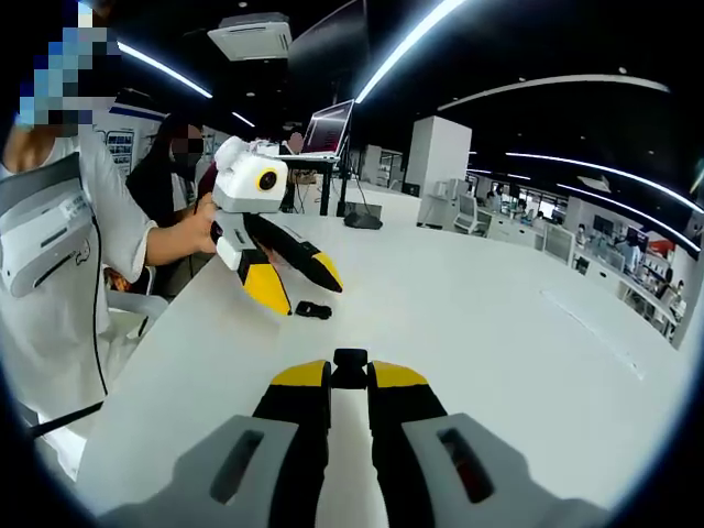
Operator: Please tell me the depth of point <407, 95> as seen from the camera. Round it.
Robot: around 359 centimetres
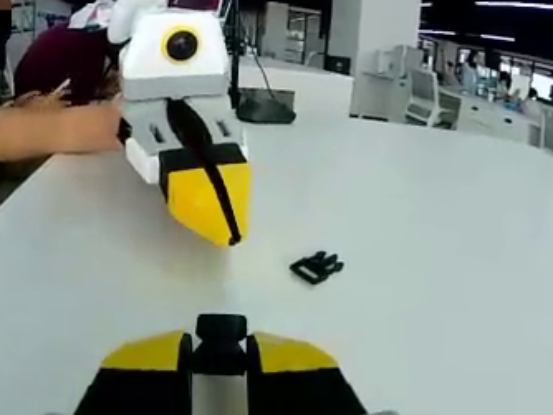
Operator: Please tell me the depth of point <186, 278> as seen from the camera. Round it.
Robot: around 19 centimetres
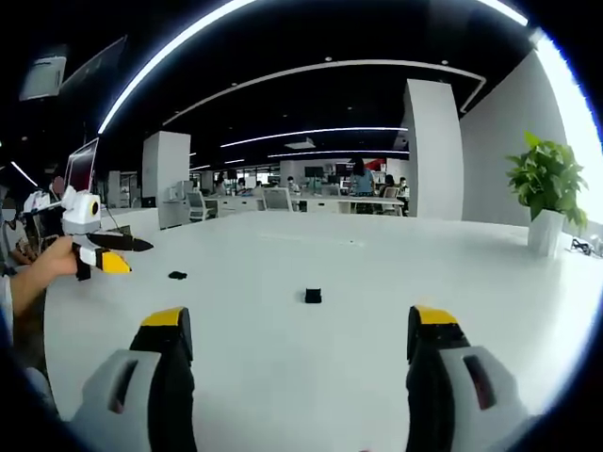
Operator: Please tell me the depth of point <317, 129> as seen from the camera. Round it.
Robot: around 444 centimetres
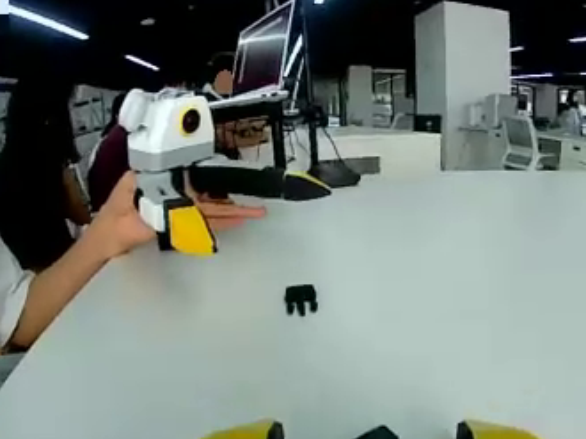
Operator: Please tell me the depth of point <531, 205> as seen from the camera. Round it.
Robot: around 46 centimetres
